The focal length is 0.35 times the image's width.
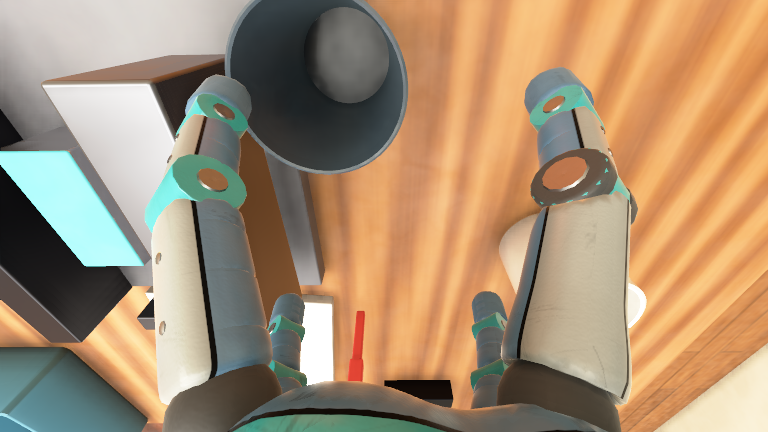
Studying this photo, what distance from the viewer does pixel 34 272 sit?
0.23 meters

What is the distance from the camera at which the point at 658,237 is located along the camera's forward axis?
0.31 m

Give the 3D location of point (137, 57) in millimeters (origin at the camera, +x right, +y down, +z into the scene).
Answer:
(-165, -106, 196)

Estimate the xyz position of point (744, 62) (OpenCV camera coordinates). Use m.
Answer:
(0.265, -0.113, 0.215)

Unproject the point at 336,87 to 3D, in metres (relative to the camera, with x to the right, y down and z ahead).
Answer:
(-0.035, -0.096, 0.218)

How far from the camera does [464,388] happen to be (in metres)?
0.50

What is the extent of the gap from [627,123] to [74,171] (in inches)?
16.03

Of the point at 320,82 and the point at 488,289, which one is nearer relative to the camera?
the point at 320,82

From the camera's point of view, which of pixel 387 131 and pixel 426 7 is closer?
pixel 387 131

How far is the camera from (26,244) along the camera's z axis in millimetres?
230

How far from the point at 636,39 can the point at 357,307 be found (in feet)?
1.20

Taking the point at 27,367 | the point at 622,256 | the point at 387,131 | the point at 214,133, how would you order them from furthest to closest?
1. the point at 27,367
2. the point at 387,131
3. the point at 214,133
4. the point at 622,256

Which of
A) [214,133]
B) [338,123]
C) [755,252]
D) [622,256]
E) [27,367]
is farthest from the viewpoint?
[27,367]

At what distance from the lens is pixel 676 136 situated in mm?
248

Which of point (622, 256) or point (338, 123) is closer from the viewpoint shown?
point (622, 256)

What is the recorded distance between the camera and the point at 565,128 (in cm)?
6.9

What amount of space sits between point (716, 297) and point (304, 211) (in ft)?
1.66

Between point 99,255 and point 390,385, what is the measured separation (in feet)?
1.38

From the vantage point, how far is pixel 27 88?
0.682 ft

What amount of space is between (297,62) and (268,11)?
0.08 m

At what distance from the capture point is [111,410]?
0.50 metres

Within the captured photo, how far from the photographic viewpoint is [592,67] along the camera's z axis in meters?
0.22

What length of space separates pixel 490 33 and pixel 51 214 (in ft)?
1.11
